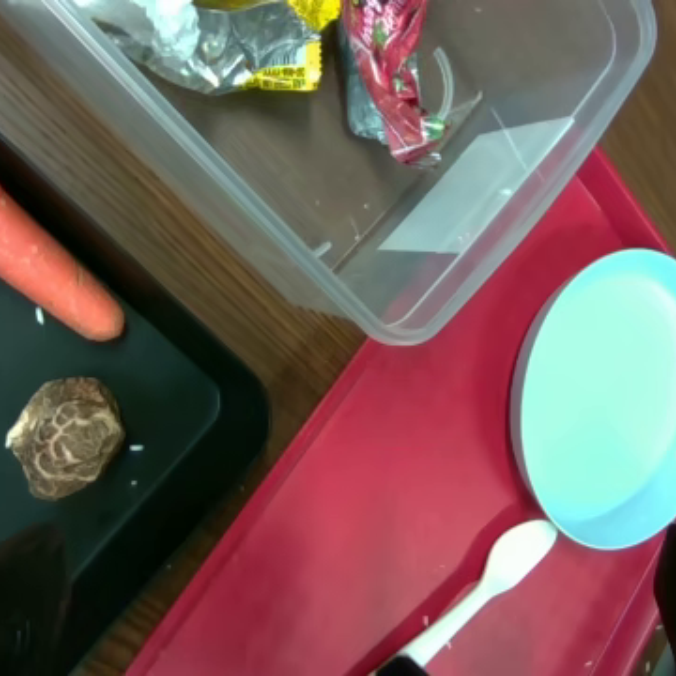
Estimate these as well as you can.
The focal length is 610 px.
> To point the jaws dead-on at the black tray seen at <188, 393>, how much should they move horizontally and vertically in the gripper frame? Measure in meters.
0.078 m to the left, 0.066 m down
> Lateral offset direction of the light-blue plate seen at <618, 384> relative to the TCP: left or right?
Right
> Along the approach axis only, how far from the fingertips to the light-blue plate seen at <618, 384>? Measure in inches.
10.6 in
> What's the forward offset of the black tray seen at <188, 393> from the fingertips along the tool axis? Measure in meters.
0.158 m
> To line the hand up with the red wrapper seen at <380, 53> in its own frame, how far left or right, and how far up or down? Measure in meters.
0.006 m to the right, 0.068 m up
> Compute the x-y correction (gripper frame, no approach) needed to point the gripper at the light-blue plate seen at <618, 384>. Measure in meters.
0.162 m to the right, 0.126 m down
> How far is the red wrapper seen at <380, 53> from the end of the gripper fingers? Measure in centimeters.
24.9 cm
